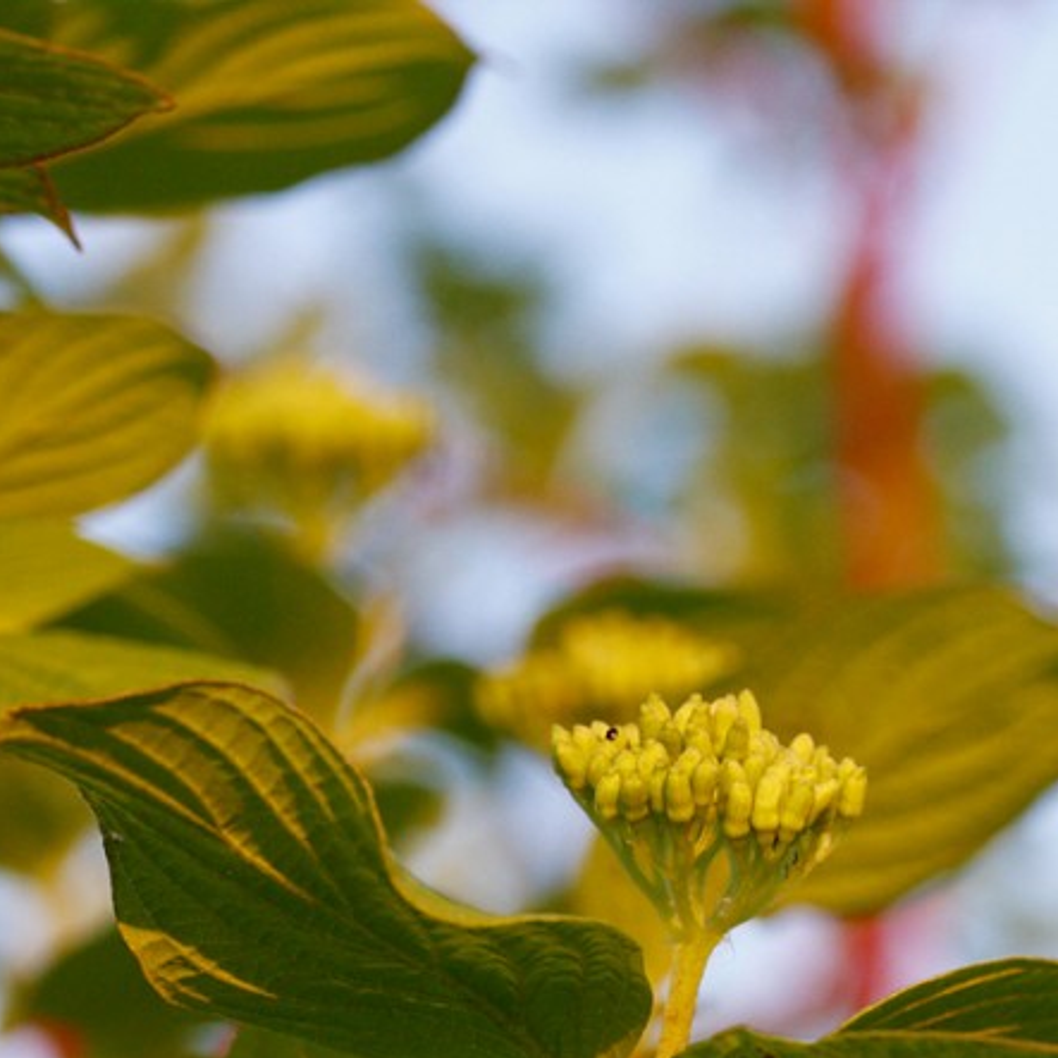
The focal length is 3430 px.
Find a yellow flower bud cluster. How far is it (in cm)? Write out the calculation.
Pixel: (708, 803)
Opposite edges: (552, 763), (834, 837)
Size in the image = √((834 − 552)² + (837 − 763)²) = 292 px
Physical size ≈ 2.6 cm
Distance = focal length × physical size / size in the image = 3430 × 2.6 / 292 = 30.5 cm
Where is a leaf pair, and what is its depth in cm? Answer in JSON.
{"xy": [574, 992], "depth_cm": 28.2}
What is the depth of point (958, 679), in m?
0.376
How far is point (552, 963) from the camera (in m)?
0.279
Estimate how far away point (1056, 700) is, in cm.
37.9
